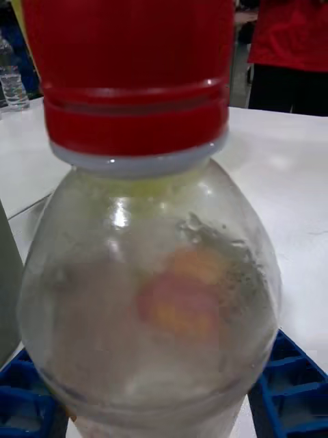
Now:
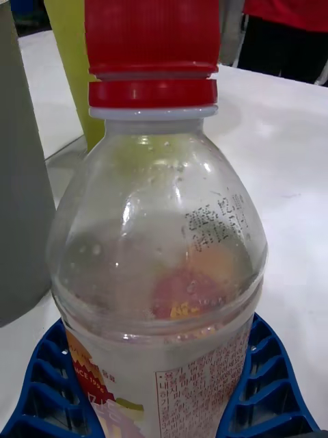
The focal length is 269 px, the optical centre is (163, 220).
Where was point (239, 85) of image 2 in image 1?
[248, 122]
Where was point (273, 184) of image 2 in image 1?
[297, 219]
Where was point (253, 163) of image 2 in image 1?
[269, 197]
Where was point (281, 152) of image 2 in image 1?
[302, 184]
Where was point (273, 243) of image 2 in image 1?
[306, 295]
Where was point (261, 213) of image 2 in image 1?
[285, 255]
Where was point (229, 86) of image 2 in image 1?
[238, 124]
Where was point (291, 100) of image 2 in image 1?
[306, 132]
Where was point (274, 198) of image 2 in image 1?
[300, 237]
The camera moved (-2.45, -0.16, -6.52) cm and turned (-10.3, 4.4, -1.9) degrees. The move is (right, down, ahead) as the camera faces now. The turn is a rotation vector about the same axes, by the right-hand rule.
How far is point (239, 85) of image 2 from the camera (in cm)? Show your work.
Match in image 1: (248, 122)
Lens distortion: small
With the camera's turn undone = (248, 122) rotated by (10.3, -4.4, 1.9) degrees = (236, 69)
Disparity in y = 69 - 85 = -16 px
Pixels from centre = 69 - 220 = -151 px
Depth = (focal length * move down - pixels from centre * move ahead) / disparity = (269 * (-0.16) - (-151) * (-6.52)) / (-16) = (-43.04 - 984.52) / (-16) = -1027.56 / (-16) = 64.2 cm
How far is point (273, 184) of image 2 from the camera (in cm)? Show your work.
Match in image 1: (297, 219)
Lens distortion: small
With the camera's turn undone = (297, 219) rotated by (10.3, -4.4, 1.9) degrees = (275, 175)
Disparity in y = 175 - 184 = -9 px, too small to triangulate
Depth by eye ~ 39.6 cm
